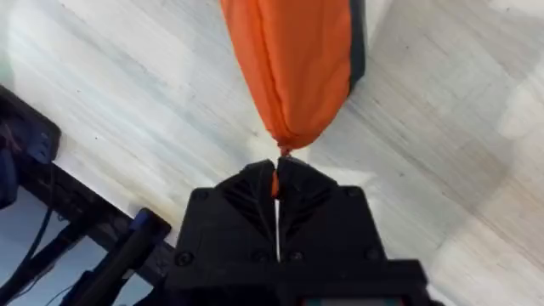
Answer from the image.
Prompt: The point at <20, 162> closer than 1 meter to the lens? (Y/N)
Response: N

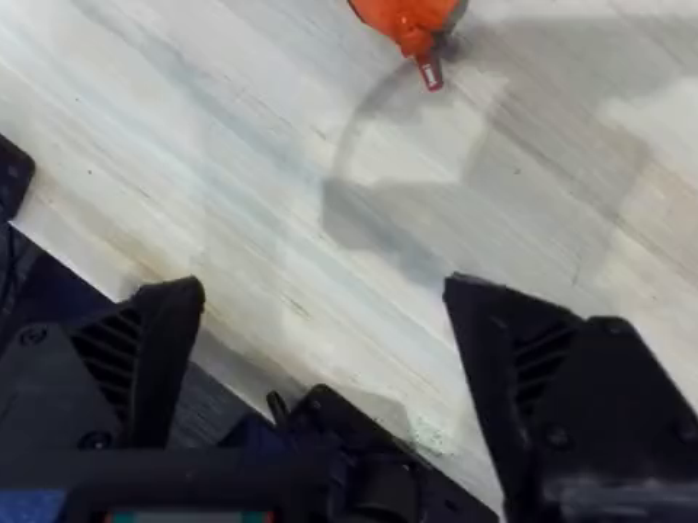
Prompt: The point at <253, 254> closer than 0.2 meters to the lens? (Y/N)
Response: N

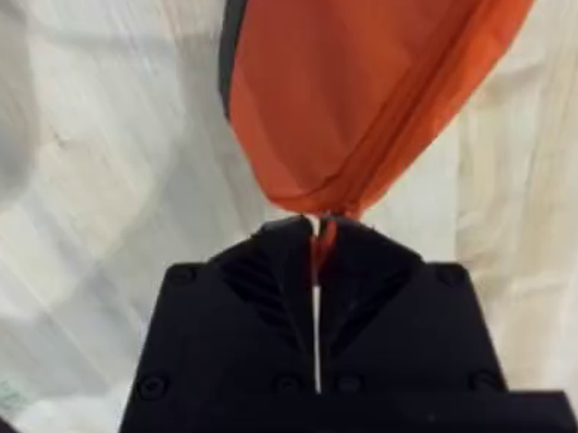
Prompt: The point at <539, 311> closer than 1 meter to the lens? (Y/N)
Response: Y

